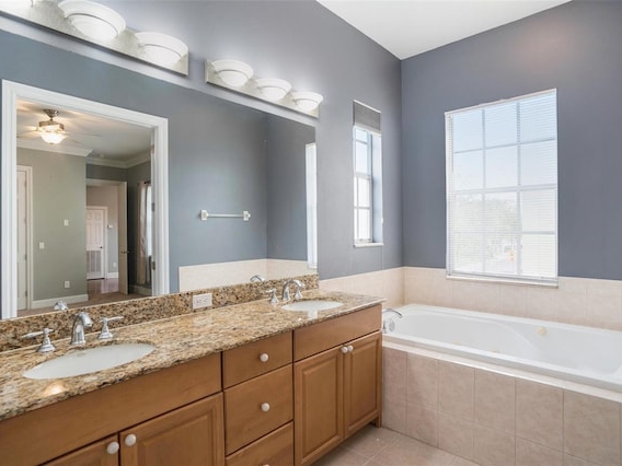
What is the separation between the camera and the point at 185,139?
198cm

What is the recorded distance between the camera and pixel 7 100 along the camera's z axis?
4.56 ft

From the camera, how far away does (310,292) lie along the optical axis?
2.62 m

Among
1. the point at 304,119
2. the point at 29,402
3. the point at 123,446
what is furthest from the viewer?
the point at 304,119

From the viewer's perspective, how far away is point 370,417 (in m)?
2.32

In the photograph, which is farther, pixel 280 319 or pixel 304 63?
pixel 304 63

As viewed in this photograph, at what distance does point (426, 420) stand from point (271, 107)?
2.28m

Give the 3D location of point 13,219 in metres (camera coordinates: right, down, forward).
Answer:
(-1.13, -0.05, 1.41)

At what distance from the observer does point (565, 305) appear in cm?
287

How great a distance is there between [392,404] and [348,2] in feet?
9.83

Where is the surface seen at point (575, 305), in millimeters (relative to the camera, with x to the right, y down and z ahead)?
(2110, 580, 2834)

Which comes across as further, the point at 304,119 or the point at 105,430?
the point at 304,119

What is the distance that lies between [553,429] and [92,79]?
2806mm

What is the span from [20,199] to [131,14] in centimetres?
104

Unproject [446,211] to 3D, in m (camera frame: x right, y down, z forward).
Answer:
(1.34, -0.21, 3.55)

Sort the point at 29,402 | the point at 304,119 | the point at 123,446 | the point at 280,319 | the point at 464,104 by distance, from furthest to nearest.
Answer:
the point at 464,104
the point at 304,119
the point at 280,319
the point at 123,446
the point at 29,402

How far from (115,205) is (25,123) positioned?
1.49 ft

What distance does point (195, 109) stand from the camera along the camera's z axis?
204 centimetres

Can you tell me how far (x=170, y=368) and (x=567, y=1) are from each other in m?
3.73

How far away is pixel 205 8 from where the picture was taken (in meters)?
2.10

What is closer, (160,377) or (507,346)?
(160,377)

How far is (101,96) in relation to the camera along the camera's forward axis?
1.67 meters

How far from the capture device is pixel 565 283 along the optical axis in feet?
9.44
